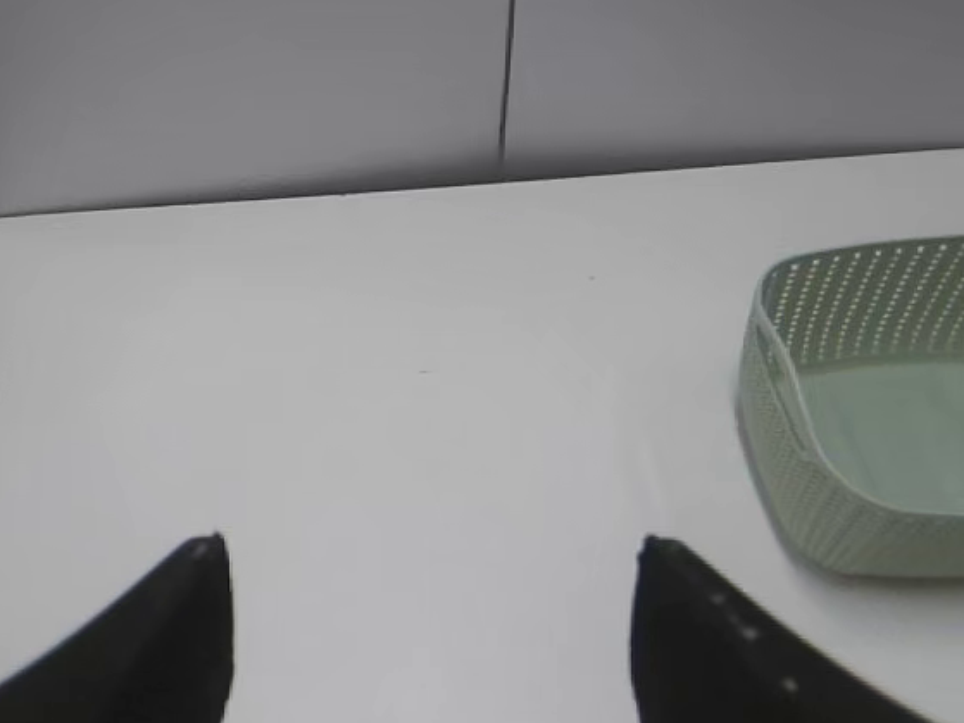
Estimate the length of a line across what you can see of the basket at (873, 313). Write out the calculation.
Actual size ≈ 16.6 cm
Edges: (851, 247), (851, 573)
Apparent size = 573 - 247 = 326 px
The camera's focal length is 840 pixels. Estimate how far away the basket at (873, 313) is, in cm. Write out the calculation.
Distance = focal length · actual size / apparent size = 840 · 16.6 / 326 = 42.8 cm
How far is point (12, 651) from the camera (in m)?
0.403
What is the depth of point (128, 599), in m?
0.097
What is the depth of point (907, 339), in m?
0.480
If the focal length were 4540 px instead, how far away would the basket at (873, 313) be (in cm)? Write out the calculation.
Distance = focal length · actual size / apparent size = 4540 · 16.6 / 326 = 231.2 cm
